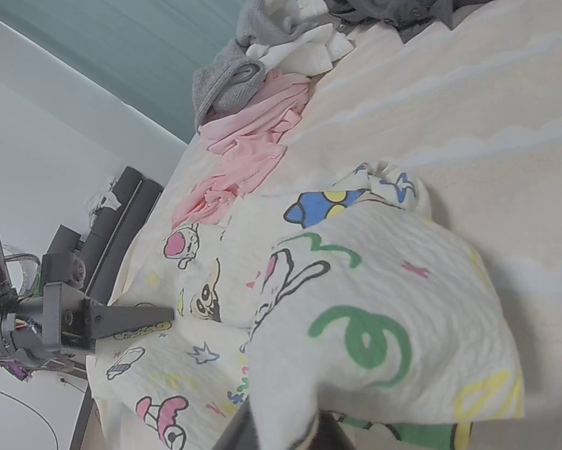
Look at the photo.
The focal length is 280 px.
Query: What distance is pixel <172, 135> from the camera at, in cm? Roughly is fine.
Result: approx. 224 centimetres
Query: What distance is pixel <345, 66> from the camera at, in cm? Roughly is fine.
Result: approx. 32 centimetres
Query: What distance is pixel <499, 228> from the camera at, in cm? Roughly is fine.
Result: approx. 11 centimetres
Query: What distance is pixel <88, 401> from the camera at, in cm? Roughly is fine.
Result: approx. 167 centimetres
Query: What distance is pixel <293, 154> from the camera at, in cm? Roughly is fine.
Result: approx. 29 centimetres
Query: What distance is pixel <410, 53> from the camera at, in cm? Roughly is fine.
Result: approx. 24 centimetres
